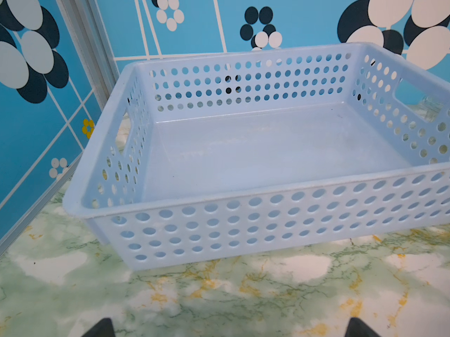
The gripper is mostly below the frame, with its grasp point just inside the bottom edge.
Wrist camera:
Question: The basket at (277, 152) right of the gripper?
A: Yes B: No
Answer: A

Question: Tell me the along-axis distance from the gripper's tips to the basket at (277, 152).
A: 4.5 inches B: 9.4 inches
Answer: B

